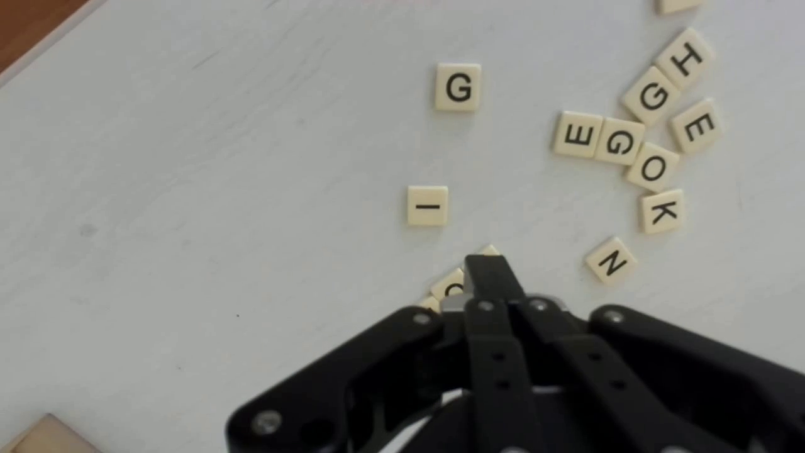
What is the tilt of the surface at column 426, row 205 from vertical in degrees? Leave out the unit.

88

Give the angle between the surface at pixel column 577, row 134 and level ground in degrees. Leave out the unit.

1

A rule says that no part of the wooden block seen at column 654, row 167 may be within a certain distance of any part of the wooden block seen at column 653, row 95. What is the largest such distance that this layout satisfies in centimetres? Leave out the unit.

1

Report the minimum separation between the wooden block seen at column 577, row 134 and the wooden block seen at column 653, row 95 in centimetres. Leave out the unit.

1

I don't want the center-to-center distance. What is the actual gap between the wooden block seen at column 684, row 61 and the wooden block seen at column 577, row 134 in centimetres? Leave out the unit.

3

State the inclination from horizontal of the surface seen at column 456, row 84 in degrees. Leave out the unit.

3

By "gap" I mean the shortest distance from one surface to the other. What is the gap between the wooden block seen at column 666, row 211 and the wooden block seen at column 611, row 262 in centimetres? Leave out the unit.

1

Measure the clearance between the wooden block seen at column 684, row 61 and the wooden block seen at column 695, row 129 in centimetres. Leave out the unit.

1

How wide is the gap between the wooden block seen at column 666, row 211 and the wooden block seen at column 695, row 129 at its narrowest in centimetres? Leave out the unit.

2

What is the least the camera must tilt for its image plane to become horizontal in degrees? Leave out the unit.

20

